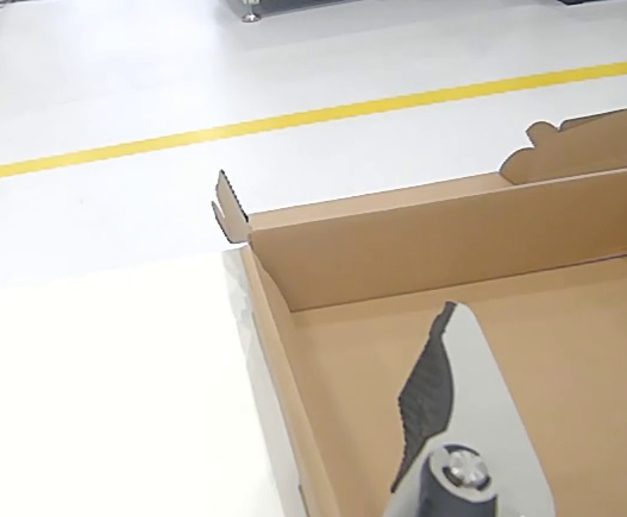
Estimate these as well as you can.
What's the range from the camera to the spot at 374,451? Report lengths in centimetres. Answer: ~33.6 cm.
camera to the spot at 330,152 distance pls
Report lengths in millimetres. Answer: ~1972 mm.
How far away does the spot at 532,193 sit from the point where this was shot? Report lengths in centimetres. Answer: ~44.3 cm.
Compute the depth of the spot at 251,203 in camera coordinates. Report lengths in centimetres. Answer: ~175.7 cm.
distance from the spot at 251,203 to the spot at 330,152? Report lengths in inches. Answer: ~14.4 in.
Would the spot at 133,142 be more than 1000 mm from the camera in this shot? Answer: Yes.
